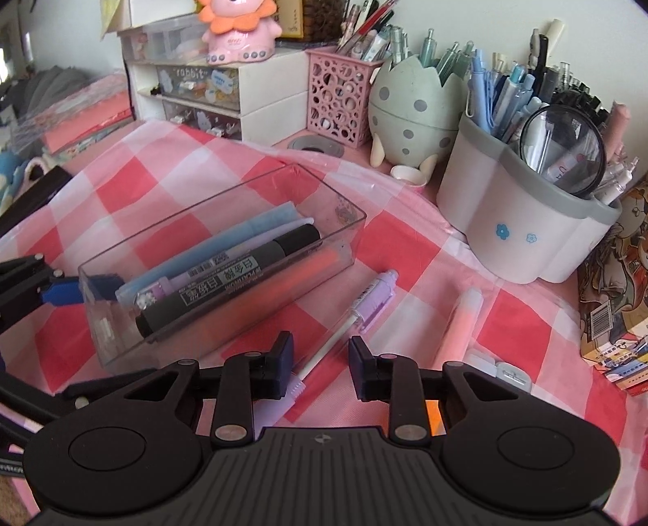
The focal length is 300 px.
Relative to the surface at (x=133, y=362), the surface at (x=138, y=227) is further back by 8.8 cm.
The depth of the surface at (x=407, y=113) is 21.9 cm.
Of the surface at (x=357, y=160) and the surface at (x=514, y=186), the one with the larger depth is the surface at (x=357, y=160).
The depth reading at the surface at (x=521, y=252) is 17.8 cm.
